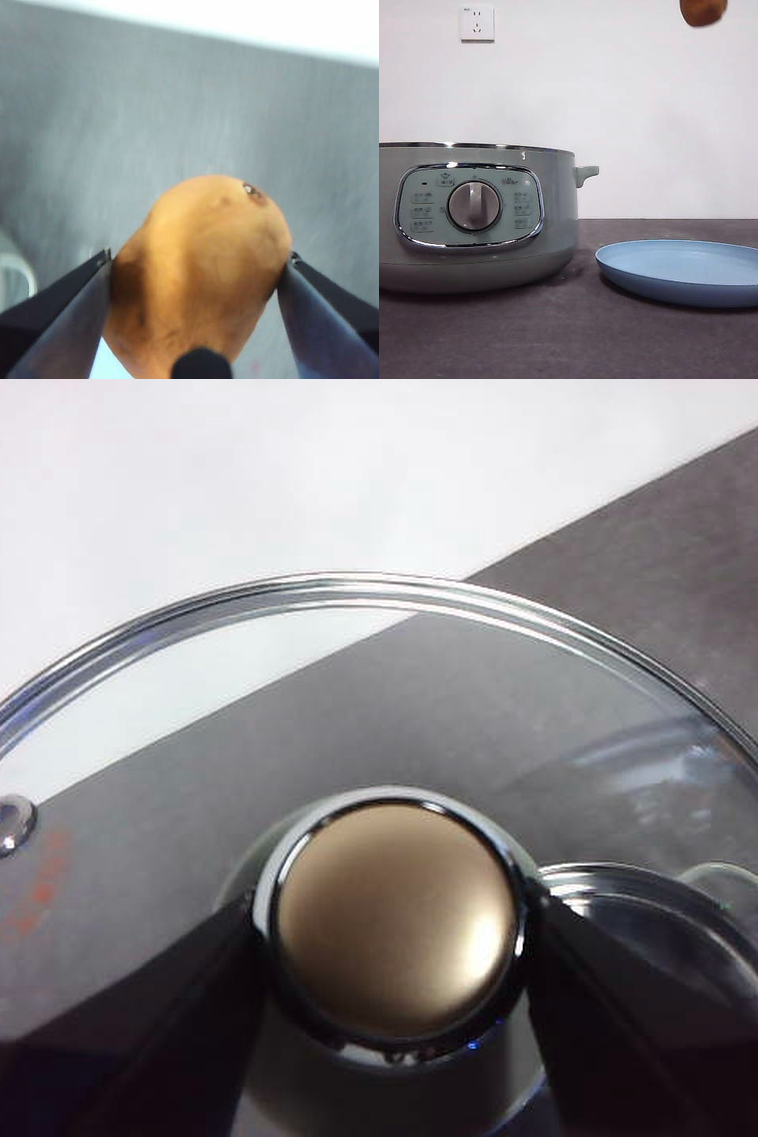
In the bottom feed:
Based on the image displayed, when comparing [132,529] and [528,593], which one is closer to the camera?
[132,529]

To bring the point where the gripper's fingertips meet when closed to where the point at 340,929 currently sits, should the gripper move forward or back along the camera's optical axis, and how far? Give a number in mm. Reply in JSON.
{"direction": "back", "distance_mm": 18}

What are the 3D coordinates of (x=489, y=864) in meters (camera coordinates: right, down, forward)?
(0.017, 0.016, 0.110)

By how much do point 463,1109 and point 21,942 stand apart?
0.485 feet

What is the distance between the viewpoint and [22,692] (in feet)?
0.629

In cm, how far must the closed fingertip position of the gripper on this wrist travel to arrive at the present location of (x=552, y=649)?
11.0

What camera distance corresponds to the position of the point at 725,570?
0.757 meters

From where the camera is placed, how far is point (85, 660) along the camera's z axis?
0.636 ft

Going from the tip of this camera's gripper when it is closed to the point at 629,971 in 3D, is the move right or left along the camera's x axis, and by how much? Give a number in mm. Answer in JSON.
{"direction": "right", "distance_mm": 29}

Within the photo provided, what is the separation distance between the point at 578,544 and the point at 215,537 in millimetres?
418

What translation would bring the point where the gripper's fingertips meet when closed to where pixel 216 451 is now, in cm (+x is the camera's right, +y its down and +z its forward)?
(-14.5, -29.8, 51.3)

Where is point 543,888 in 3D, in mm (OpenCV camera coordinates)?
(29, 23, 124)

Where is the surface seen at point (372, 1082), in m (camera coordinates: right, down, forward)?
(-0.001, 0.052, 0.114)

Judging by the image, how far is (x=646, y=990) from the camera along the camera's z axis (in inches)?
3.49

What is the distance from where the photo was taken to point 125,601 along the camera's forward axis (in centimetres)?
69.9

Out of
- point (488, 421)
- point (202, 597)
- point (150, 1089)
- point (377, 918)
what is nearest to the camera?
point (150, 1089)

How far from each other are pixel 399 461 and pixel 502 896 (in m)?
0.676

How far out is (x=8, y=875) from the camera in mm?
214

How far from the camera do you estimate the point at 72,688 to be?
0.195m

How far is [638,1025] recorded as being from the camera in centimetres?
8.1

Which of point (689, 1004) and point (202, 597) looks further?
point (202, 597)

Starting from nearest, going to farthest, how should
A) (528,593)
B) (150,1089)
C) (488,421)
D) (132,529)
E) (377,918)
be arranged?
(150,1089) → (377,918) → (132,529) → (488,421) → (528,593)

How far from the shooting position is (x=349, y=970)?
102 mm

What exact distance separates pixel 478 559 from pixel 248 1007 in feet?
2.551

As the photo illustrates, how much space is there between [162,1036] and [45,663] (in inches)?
27.77

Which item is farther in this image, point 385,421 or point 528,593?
point 528,593
